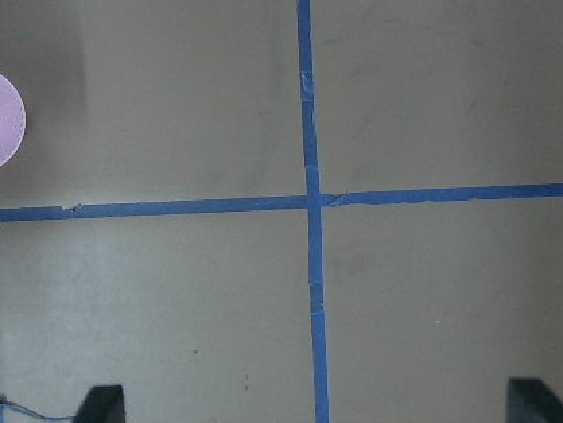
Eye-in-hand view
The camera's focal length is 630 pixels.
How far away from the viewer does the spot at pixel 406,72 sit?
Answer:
47.4 cm.
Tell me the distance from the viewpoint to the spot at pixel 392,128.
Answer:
47.6 cm.
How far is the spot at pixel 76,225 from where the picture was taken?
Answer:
47.5 cm.
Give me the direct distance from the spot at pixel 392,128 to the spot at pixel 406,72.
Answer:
4.4 cm.
